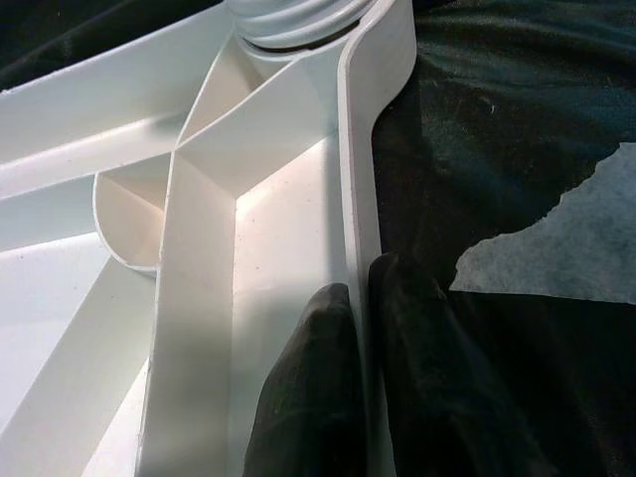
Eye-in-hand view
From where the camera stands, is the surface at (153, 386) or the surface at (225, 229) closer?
surface at (153, 386)
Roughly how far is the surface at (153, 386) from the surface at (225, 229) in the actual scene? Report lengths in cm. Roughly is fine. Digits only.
6
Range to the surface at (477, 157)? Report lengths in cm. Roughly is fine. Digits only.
12
